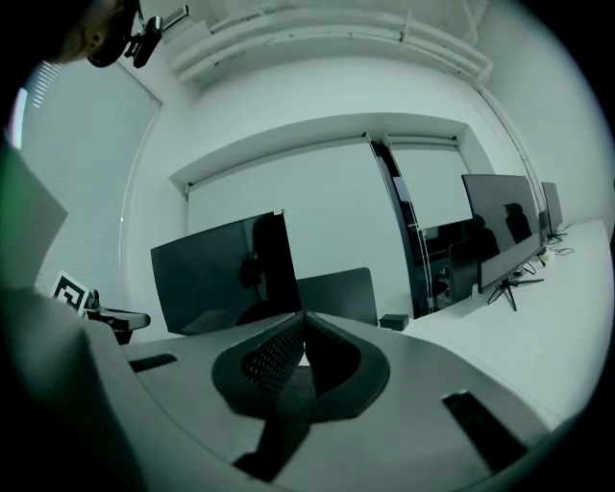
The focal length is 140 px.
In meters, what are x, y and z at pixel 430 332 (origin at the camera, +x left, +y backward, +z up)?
(-0.403, -0.349, -0.287)

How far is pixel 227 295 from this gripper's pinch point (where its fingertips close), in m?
0.367

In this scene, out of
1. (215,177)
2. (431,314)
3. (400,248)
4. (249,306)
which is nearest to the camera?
(249,306)

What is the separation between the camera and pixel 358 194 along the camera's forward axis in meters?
0.703

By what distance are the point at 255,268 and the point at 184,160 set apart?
94.8 centimetres

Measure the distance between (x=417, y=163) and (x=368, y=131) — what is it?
37.9cm

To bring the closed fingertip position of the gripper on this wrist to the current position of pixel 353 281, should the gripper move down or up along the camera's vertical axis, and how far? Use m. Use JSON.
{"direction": "down", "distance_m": 0.073}

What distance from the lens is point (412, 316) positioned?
62.0cm

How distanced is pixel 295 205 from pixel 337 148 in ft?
1.403

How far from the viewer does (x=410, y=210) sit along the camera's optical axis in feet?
2.348

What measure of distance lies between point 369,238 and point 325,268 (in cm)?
26.0

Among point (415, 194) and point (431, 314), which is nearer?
point (431, 314)

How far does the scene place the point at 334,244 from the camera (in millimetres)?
689

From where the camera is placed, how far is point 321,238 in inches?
27.53

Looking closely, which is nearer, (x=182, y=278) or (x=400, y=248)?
(x=182, y=278)

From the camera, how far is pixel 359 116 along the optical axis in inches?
24.19

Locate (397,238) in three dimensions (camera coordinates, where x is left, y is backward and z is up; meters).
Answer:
(-0.451, -0.658, 0.029)

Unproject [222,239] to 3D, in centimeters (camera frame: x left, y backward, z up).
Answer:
(24.7, -38.8, 1.4)

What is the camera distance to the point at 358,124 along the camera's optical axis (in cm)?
66.5

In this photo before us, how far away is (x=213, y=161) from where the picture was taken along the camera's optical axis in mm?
738

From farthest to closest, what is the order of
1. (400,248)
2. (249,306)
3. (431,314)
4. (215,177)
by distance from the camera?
(215,177) > (400,248) > (431,314) > (249,306)

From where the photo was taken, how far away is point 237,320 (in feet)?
1.222

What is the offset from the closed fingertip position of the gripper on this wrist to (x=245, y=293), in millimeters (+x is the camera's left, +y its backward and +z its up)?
(164, -267, -83)

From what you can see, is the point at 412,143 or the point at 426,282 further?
the point at 412,143

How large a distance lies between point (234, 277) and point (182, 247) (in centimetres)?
24.4

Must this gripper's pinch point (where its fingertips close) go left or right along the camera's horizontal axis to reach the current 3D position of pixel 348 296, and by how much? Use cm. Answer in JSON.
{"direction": "right", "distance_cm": 15.0}

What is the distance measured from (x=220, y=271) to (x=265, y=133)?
28.68 inches
